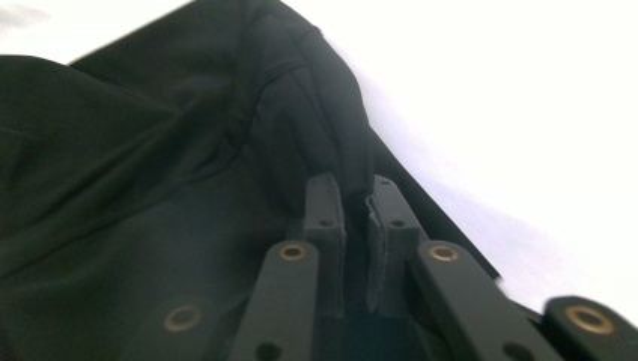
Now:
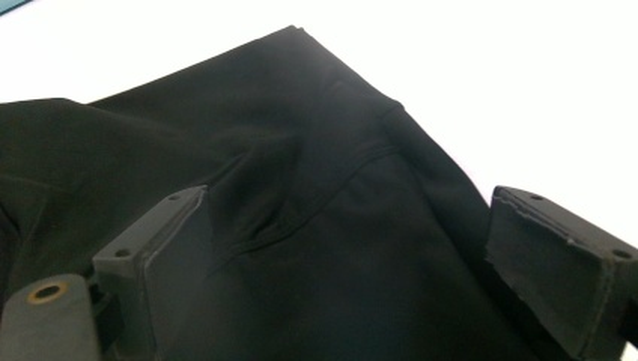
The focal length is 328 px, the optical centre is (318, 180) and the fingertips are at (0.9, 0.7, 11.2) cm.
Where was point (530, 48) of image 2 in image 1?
out of view
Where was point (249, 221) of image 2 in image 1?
[193, 159]
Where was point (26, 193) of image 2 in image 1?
[2, 140]
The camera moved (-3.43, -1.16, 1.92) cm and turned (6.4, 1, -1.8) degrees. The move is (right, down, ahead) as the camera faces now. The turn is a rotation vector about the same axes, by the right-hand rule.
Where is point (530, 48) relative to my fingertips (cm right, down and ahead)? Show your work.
Match in image 1: out of view, so can't triangulate
Depth ≈ 21.4 cm
Right of the camera ≈ 14.0 cm
Down from the camera ≈ -8.7 cm
From the fingertips = (right, down, depth) - fingertips = (14.0, -8.7, 21.4) - (0.9, 0.7, 11.2) = (13.1, -9.4, 10.2) cm
Between the fingers? no
